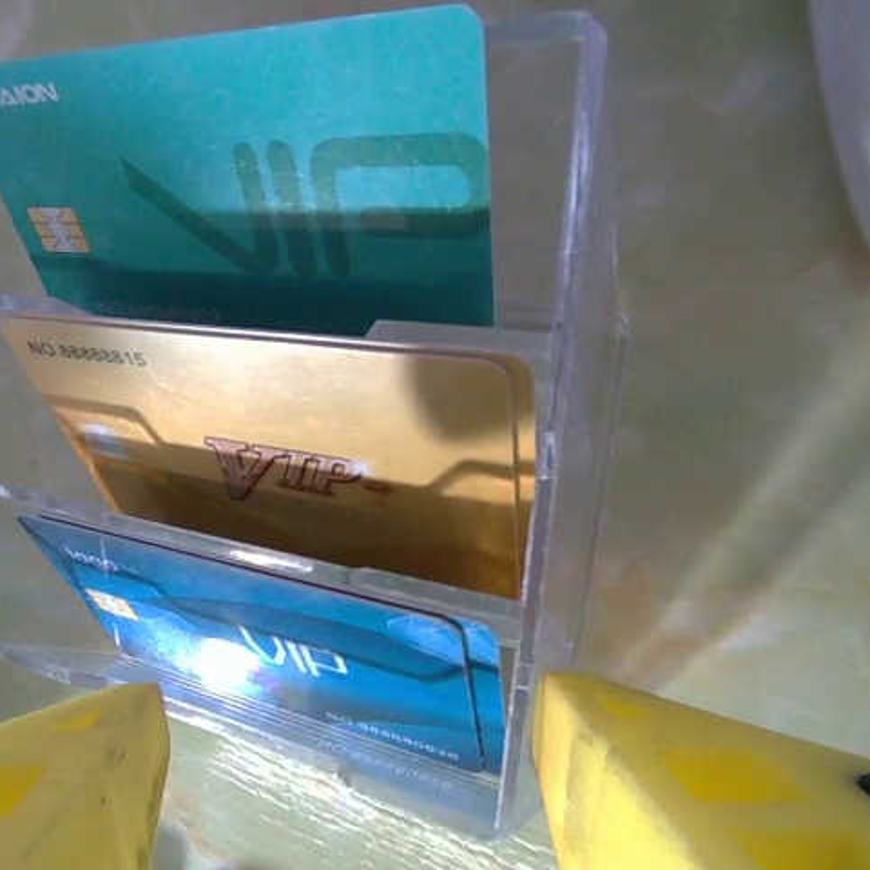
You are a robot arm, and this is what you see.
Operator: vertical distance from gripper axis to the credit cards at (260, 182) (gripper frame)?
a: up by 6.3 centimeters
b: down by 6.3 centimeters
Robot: a: up by 6.3 centimeters
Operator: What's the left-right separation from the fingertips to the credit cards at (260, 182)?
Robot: Left by 1.3 centimeters
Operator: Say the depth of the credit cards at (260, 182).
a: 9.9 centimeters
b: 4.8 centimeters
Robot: a: 9.9 centimeters
